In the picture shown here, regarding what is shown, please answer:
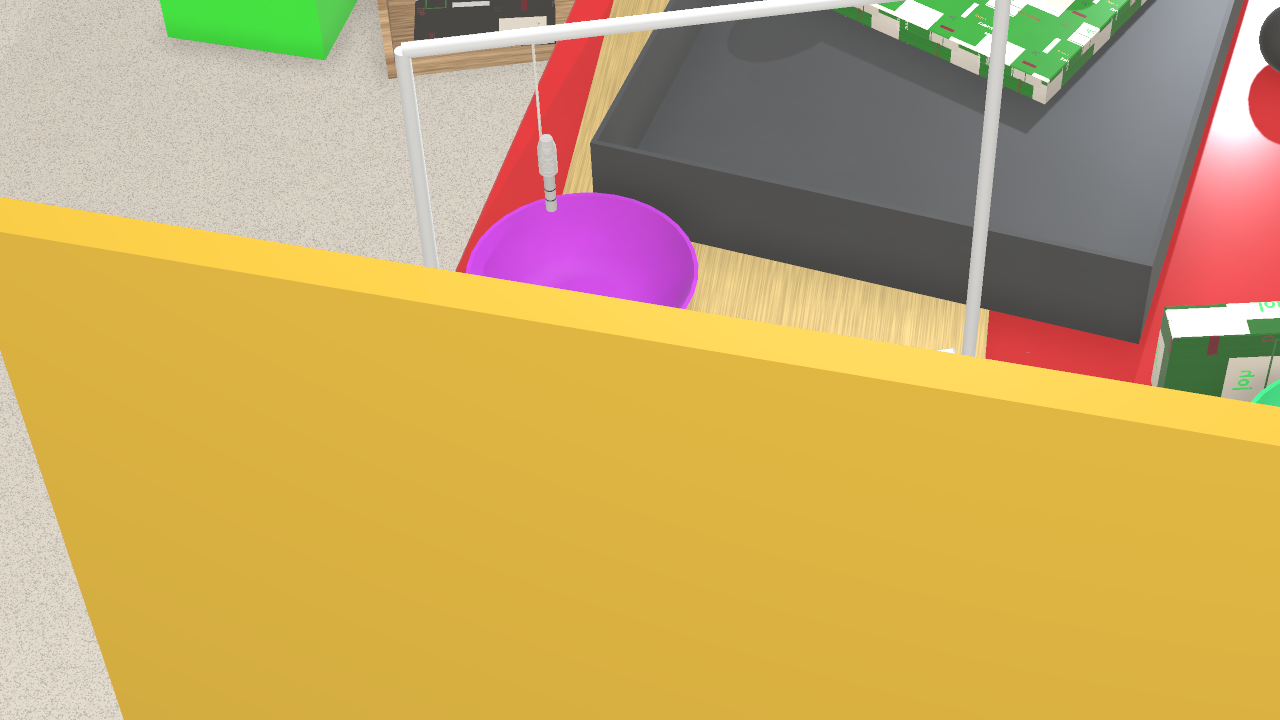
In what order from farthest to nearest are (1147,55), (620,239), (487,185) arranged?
1. (487,185)
2. (1147,55)
3. (620,239)

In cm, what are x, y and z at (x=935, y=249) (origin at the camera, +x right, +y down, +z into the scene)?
(20.3, -7.6, 164.2)

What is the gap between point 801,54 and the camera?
1856mm

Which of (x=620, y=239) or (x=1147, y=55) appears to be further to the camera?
(x=1147, y=55)

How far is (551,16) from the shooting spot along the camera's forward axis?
3294mm

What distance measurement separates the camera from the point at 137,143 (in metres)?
3.19

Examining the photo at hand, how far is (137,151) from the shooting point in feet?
10.43

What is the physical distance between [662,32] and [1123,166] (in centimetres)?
35.5

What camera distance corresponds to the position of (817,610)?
1.05 meters

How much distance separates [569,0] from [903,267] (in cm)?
176.4

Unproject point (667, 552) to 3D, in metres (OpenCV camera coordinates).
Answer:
(0.012, 0.084, 1.046)

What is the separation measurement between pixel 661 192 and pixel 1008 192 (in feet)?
0.85

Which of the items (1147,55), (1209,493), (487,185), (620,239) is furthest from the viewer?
(487,185)

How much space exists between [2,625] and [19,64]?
38.68 inches

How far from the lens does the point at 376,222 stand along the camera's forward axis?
3.07 metres

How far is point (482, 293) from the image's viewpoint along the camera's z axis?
3.183 feet

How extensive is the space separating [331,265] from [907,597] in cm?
28.3

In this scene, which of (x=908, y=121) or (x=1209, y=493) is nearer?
(x=1209, y=493)

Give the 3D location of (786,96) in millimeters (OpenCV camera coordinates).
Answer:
(112, -201, 1823)

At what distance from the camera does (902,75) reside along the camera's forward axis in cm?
183.5

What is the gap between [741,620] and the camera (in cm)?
106.8

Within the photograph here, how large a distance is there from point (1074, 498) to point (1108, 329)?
0.71 m
